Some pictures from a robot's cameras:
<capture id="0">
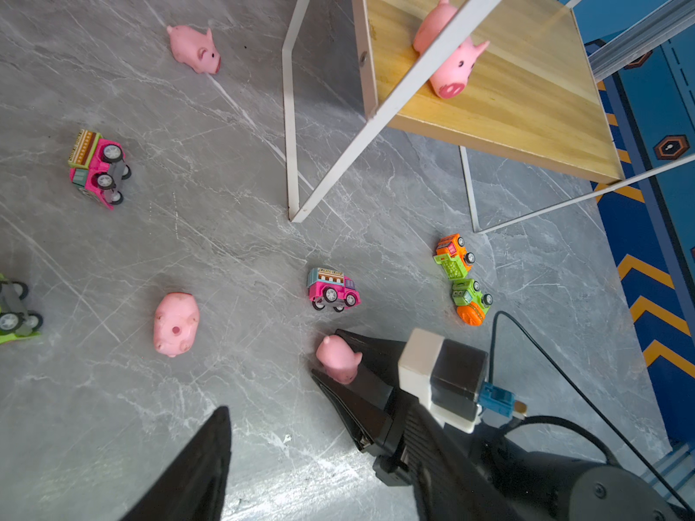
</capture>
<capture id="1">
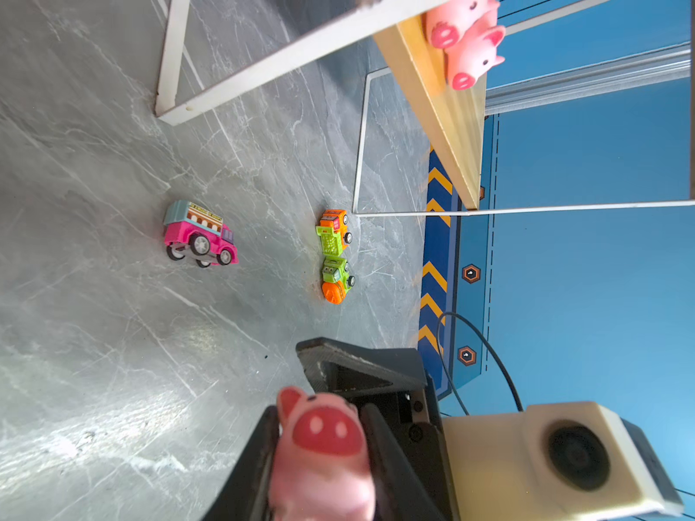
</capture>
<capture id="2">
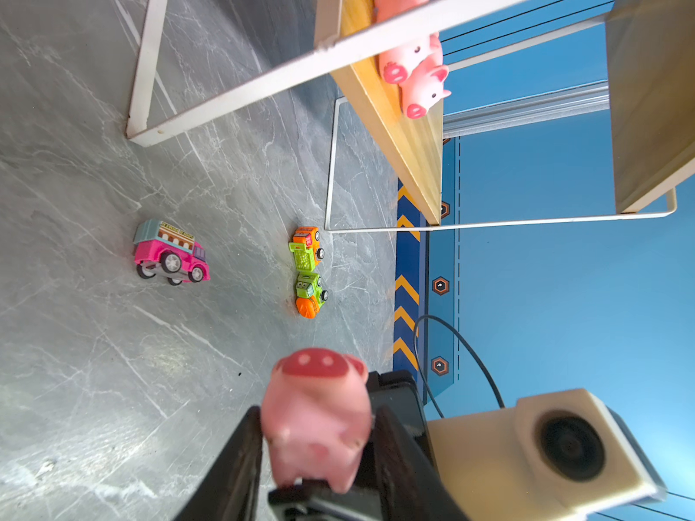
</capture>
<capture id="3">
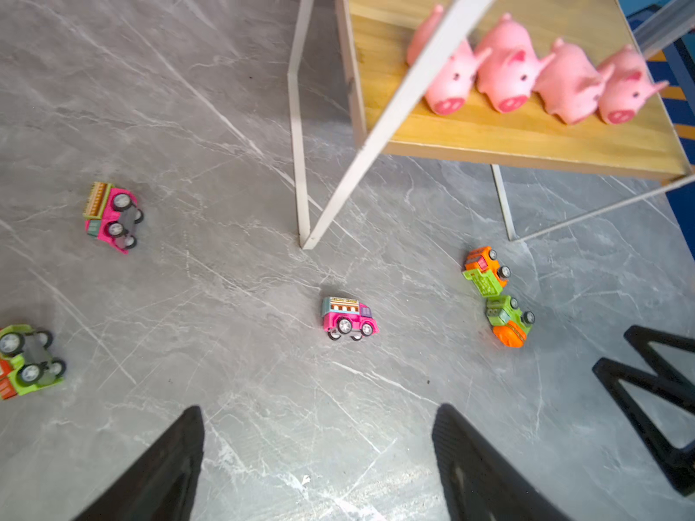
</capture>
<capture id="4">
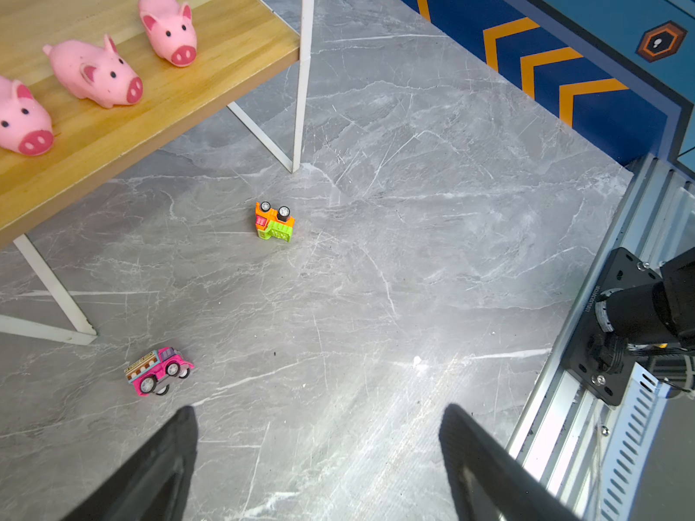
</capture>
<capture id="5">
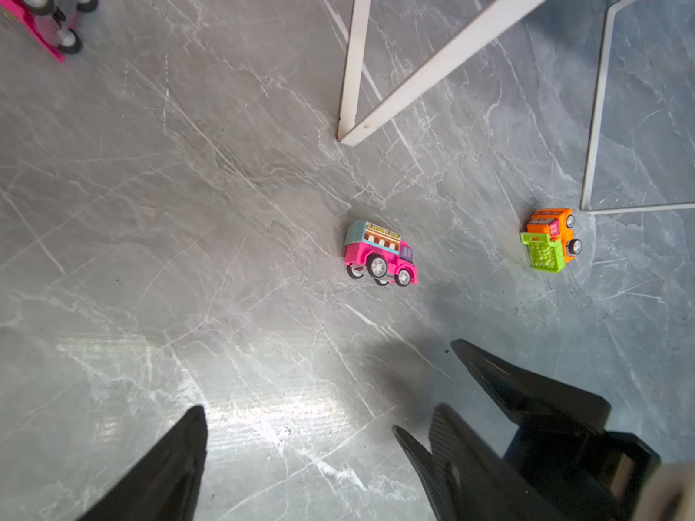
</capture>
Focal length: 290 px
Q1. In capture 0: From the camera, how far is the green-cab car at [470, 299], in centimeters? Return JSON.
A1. {"value_cm": 37}

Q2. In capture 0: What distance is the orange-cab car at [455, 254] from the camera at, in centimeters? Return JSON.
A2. {"value_cm": 38}

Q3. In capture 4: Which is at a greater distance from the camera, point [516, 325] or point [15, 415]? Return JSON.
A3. {"value": "point [516, 325]"}

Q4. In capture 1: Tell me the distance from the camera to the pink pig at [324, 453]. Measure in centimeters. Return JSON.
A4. {"value_cm": 7}

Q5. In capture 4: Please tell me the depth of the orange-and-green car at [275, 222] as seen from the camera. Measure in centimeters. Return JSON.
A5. {"value_cm": 32}

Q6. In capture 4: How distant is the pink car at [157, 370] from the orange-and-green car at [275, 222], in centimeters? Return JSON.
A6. {"value_cm": 18}

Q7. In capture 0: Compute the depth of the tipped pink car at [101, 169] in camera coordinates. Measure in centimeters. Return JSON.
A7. {"value_cm": 20}

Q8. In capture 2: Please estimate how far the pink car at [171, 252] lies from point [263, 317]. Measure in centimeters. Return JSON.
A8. {"value_cm": 14}

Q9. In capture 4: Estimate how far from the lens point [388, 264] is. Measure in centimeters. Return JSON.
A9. {"value_cm": 37}

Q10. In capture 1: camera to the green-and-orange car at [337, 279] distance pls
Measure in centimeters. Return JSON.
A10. {"value_cm": 35}

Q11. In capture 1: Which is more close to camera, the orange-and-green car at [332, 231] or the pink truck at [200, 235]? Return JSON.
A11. {"value": "pink truck"}

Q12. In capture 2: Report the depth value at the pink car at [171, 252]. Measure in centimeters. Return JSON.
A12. {"value_cm": 19}

